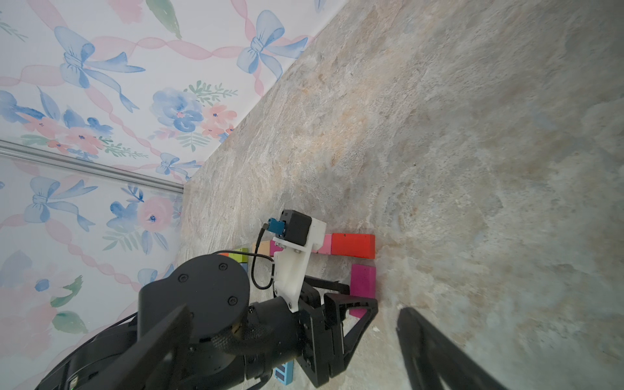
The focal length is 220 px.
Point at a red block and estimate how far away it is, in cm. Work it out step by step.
Pixel: (356, 245)
Endpoints: (331, 245), (375, 246)
Size in pixels = √((375 − 331)² + (246 − 245)²) = 44 px
Physical size ≈ 6.5 cm
Depth = focal length × physical size ÷ size in pixels = 220 × 6.5 ÷ 44 = 32.5 cm
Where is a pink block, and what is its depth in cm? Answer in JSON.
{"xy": [362, 274], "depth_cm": 28.7}
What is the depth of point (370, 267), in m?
0.28
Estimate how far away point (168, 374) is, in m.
0.08
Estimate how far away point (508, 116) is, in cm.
22.8
